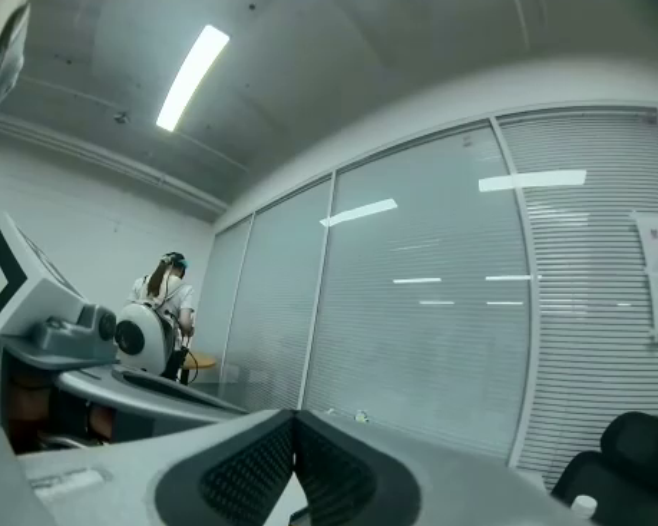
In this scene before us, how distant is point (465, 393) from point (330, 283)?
0.927 meters

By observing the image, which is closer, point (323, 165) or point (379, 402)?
point (379, 402)

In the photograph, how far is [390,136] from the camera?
1.492 meters

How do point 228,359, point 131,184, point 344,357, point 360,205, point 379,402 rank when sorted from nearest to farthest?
point 379,402 → point 344,357 → point 360,205 → point 228,359 → point 131,184

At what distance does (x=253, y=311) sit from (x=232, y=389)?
2.391ft

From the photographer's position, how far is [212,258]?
110.36 inches

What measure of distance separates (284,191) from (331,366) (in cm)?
164.9

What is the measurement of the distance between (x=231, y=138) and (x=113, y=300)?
2733 millimetres

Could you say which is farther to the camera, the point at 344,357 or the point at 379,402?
the point at 344,357

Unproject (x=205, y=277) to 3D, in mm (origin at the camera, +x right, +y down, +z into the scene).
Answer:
(-1732, 159, 2763)

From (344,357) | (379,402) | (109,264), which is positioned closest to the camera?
(379,402)

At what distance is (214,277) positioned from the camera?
8.390 feet

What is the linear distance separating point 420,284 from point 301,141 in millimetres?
2041

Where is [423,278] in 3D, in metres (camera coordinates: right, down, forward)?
(0.454, 0.066, 1.019)

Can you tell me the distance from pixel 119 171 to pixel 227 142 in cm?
152.9

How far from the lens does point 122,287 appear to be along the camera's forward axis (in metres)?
2.034

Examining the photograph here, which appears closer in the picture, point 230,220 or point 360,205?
point 360,205

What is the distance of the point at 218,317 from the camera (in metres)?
2.123

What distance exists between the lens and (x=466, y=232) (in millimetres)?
969

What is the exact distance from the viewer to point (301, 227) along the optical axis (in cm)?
173.9

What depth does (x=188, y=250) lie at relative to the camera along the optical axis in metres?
2.808

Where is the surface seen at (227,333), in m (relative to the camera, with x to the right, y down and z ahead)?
(-1.008, 0.681, 1.918)

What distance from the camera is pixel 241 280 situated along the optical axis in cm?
206.6
